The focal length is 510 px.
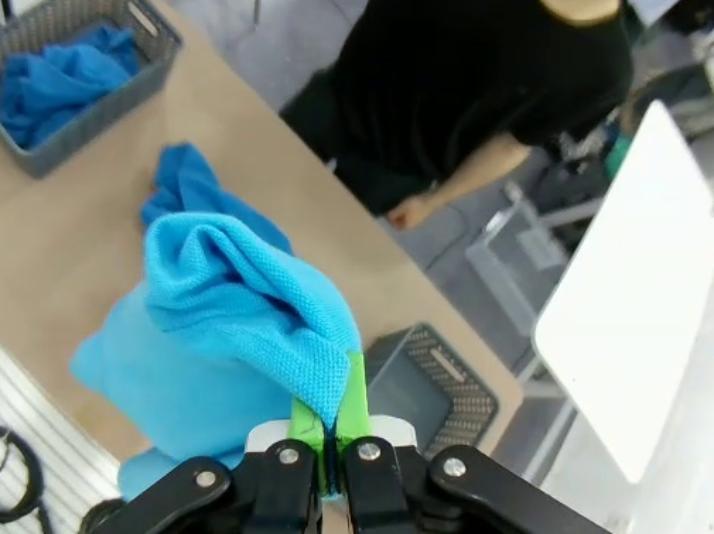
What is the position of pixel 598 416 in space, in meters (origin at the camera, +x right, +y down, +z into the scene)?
(0.589, 0.360, 1.118)

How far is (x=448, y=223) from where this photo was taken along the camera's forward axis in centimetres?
216.5

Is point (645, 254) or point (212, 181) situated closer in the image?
point (212, 181)

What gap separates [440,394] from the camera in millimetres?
936

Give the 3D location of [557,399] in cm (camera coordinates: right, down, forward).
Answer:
(96.4, 62.9, 227.6)

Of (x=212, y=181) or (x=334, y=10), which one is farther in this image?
(x=334, y=10)

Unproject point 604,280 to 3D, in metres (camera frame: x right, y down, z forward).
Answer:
(0.642, 0.033, 1.227)

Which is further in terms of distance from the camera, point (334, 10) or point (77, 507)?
point (334, 10)

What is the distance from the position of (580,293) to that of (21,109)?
1215 mm

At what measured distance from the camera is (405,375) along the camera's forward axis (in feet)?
2.999

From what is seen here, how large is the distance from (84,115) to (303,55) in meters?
1.560

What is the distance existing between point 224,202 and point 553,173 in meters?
2.060

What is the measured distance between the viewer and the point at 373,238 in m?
0.941

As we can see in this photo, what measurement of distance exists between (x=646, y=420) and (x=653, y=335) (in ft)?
0.810

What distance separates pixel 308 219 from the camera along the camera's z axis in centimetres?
88.8

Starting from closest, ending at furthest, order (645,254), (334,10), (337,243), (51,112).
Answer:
(51,112) < (337,243) < (645,254) < (334,10)

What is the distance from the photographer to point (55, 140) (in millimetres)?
604

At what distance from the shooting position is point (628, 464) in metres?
1.146

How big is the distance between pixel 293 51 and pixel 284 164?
1328 mm

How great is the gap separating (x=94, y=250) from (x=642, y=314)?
52.87 inches

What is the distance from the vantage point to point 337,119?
1008mm

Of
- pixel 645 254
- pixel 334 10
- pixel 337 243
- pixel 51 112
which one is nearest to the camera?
pixel 51 112

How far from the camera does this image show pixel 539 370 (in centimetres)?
219.7
